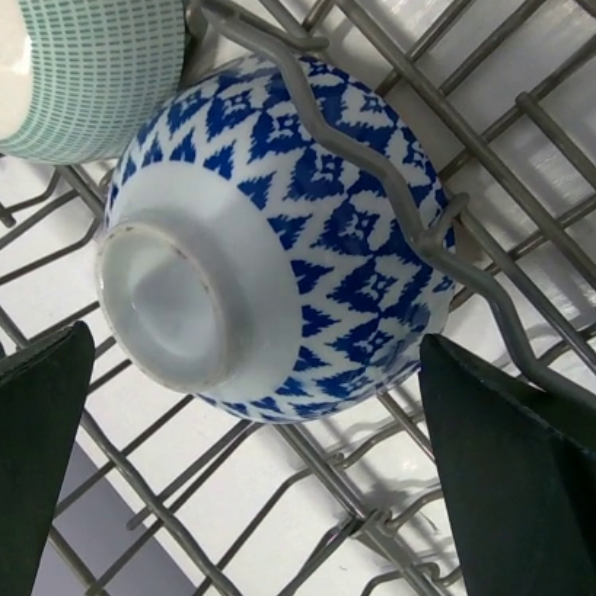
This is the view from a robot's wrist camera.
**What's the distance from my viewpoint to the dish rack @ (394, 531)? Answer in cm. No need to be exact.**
approx. 24cm

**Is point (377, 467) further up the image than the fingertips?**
no

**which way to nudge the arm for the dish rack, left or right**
right

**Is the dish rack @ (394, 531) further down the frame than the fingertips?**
yes

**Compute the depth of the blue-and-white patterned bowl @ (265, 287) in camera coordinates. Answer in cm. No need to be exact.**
approx. 13cm

